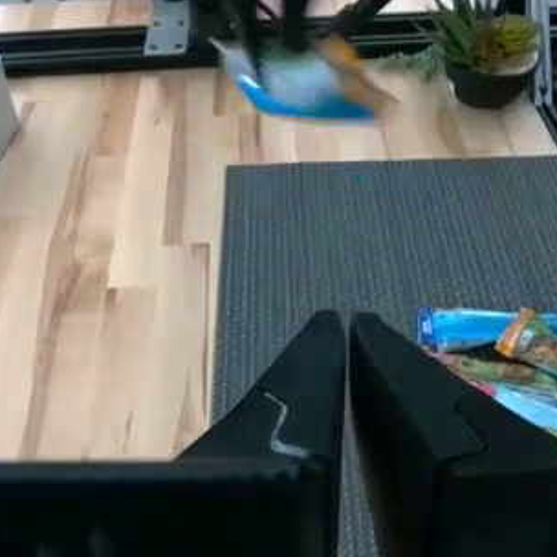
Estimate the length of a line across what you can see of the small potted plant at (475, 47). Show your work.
True size: about 11.8 cm
Endpoints: (433, 21), (528, 80)
Size in pixels = sqrt((528 - 433)^2 + (80 - 21)^2) = 112 px
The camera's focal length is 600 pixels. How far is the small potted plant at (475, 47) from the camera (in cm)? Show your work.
Distance from the camera = focal length * true size / size in pixels = 600 * 11.8 / 112 = 63.2 cm
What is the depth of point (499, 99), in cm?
64.4
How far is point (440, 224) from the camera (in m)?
0.551
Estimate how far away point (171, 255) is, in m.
0.530
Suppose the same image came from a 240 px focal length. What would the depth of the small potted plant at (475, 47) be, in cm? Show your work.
Distance from the camera = focal length * true size / size in pixels = 240 * 11.8 / 112 = 25.3 cm
